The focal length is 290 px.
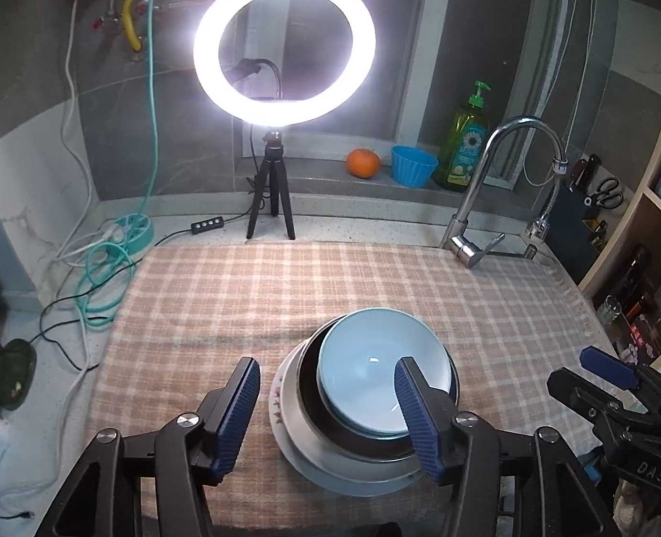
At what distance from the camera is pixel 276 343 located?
36.1 centimetres

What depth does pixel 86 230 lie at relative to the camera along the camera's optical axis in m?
0.481

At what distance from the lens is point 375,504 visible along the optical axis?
22.7 cm

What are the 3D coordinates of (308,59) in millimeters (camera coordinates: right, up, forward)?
(-46, 462, 527)

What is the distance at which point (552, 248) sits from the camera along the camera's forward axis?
2.130 ft

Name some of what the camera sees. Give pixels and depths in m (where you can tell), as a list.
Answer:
- tap (469,253): 0.504 m
- dark bowl (306,398): 0.211 m
- tripod (276,195)
- soap bottle (466,145): 0.580 m
- blue cup (413,165): 0.587 m
- floral-rimmed plate (277,407): 0.273 m

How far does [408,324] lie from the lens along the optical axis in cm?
25.0

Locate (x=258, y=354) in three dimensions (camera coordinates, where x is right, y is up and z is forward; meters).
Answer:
(-0.090, -0.106, 0.347)

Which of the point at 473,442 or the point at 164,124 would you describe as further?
the point at 164,124

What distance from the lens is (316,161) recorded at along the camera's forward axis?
671mm

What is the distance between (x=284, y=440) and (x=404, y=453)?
0.119 meters

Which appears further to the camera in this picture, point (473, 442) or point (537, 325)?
point (537, 325)

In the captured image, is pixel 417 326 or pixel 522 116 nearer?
pixel 417 326

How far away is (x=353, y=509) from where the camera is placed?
222 mm

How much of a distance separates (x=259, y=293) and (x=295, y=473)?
0.253 m

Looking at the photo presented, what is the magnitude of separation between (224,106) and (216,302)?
0.288 metres

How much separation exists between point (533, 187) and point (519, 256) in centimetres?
24.1

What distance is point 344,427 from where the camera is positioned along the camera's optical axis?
0.632 feet
